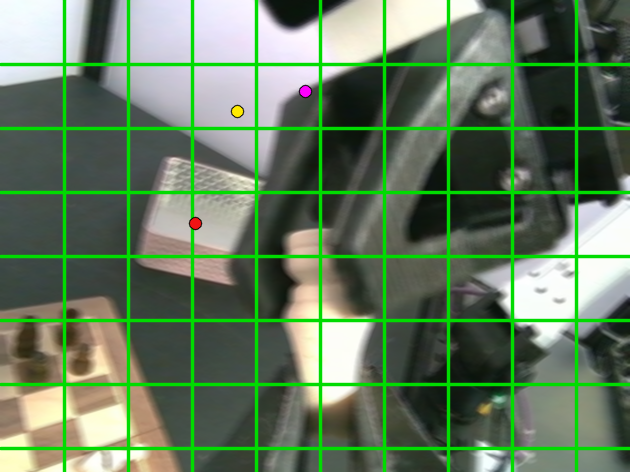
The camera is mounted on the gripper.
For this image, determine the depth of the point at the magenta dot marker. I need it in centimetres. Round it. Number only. 14
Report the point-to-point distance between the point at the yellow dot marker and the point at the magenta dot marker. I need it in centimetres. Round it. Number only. 70
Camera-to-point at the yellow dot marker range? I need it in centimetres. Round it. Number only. 80
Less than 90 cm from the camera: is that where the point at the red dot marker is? Yep
